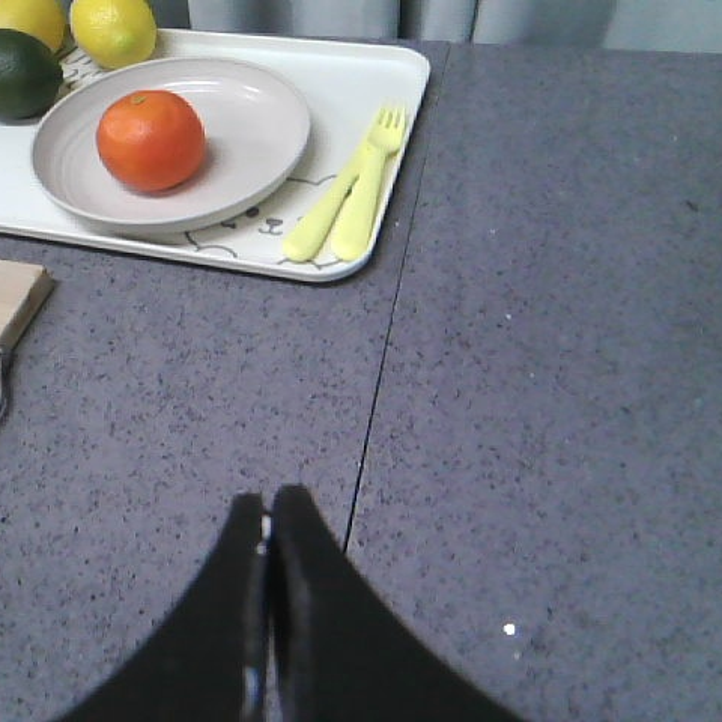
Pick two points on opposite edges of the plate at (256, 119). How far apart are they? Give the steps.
Actual size ≈ 19.7 cm
Opposite edges: (42, 185), (306, 103)
Apparent size = sqrt((306 - 42)^2 + (185 - 103)^2) = 276 px
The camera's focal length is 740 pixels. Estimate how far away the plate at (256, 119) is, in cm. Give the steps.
Distance from the camera = focal length * actual size / apparent size = 740 * 19.7 / 276 = 52.8 cm
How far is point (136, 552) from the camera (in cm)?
35.2
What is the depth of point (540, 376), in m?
0.398
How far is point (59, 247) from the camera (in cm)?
49.5
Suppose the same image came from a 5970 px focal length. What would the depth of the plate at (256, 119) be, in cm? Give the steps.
Distance from the camera = focal length * actual size / apparent size = 5970 * 19.7 / 276 = 426.1 cm
